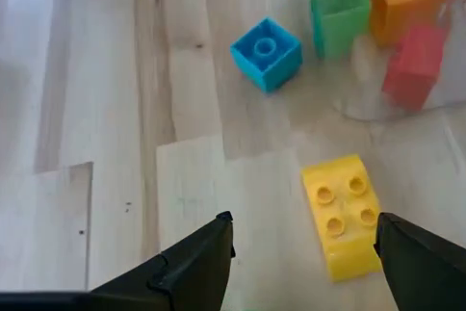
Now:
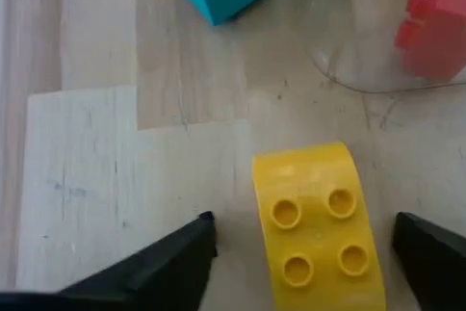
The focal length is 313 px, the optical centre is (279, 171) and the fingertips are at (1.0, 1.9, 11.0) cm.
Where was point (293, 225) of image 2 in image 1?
[330, 200]
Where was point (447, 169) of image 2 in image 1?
[427, 166]
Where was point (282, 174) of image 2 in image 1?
[320, 173]
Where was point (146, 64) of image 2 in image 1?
[226, 121]
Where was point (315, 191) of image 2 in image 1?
[341, 180]
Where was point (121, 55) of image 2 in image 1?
[210, 117]
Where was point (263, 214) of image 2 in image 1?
[311, 196]
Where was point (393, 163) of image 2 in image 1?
[391, 164]
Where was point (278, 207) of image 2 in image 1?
[320, 191]
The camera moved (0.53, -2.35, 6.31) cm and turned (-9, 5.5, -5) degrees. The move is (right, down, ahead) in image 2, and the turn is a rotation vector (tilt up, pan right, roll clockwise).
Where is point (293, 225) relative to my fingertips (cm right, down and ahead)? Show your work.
Match in image 1: (330, 200)
Lens distortion: small
With the camera's turn undone = (330, 200) rotated by (9, -5.5, 5) degrees = (299, 154)
Parallax in y = 154 - 225 = -71 px
Pixels from centre = 154 - 171 = -17 px
Depth = (focal length * move down - pixels from centre * move ahead) / parallax = (313 * (-2.35) - (-17) * 6.31) / (-71) = (-735.55 - (-107.27)) / (-71) = -628.28 / (-71) = 8.8 cm
Right of the camera = (x - centre x) * depth / focal length = (293 - 279) * 8.8 / 313 = 0.4 cm
Down from the camera = (y - centre y) * depth / focal length = (225 - 171) * 8.8 / 313 = 1.5 cm
From the fingertips = (right, down, depth) - fingertips = (0.4, 1.5, 8.8) - (1.0, 1.9, 11.0) = (-0.6, -0.4, -2.2) cm
Between the fingers? maybe
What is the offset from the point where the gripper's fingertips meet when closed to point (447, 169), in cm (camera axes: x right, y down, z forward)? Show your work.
Match in image 1: (427, 166)
Lens distortion: small
With the camera's turn undone = (427, 166) rotated by (9, -5.5, 5) degrees = (395, 129)
Parallax in x = 395 - 447 = -52 px
Pixels from centre = 395 - 279 = 116 px
Depth = (focal length * move right - pixels from centre * move ahead) / parallax = (313 * 0.53 - 116 * 6.31) / (-52) = (165.89 - 731.96) / (-52) = -566.07 / (-52) = 10.9 cm
Right of the camera = (x - centre x) * depth / focal length = (447 - 279) * 10.9 / 313 = 5.9 cm
Down from the camera = (y - centre y) * depth / focal length = (169 - 171) * 10.9 / 313 = -0.1 cm
From the fingertips = (right, down, depth) - fingertips = (5.9, -0.1, 10.9) - (1.0, 1.9, 11.0) = (4.9, -2.0, -0.1) cm
Between the fingers? no
